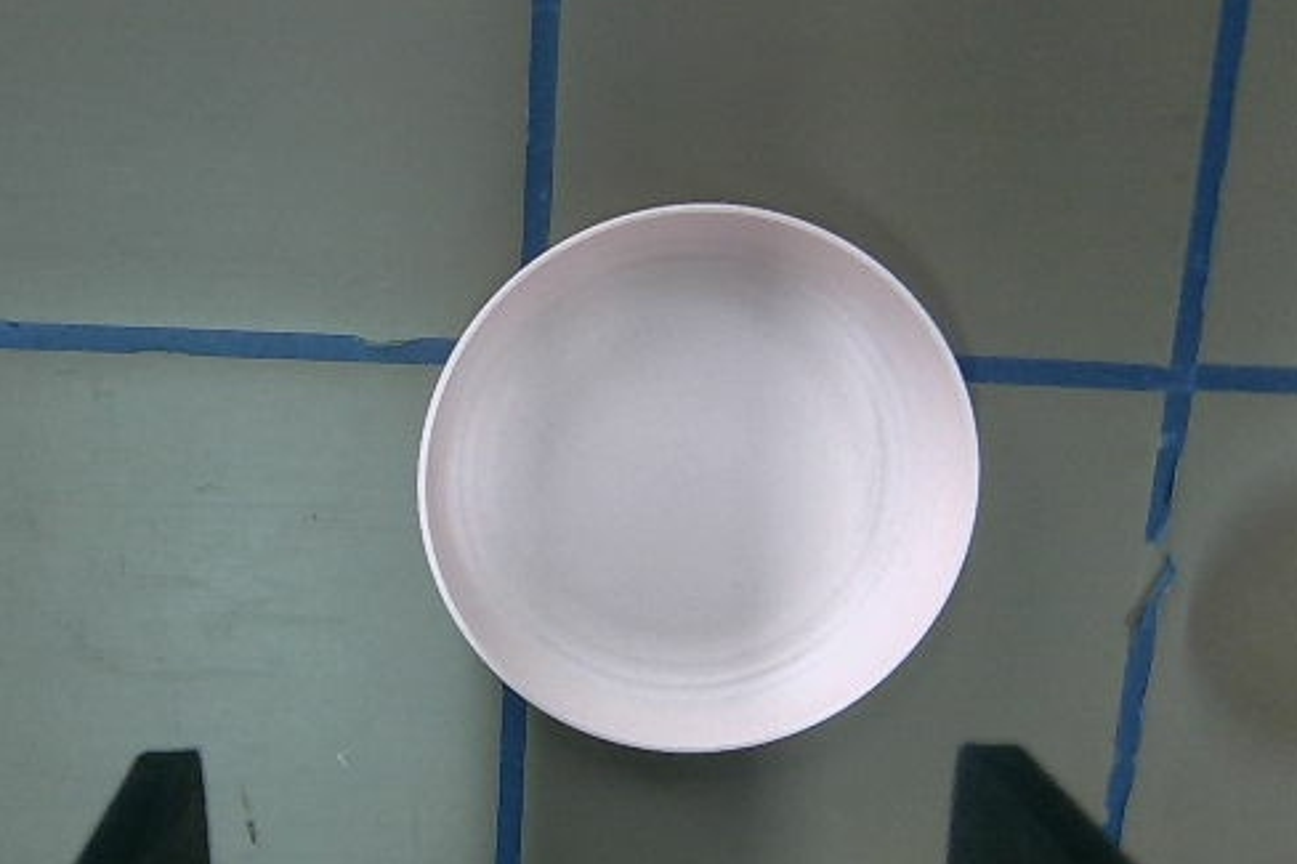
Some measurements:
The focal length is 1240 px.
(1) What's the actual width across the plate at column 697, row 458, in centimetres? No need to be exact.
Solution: Somewhere near 20 cm.
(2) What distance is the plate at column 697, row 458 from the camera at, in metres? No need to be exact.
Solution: The plate at column 697, row 458 sits about 0.45 m away.
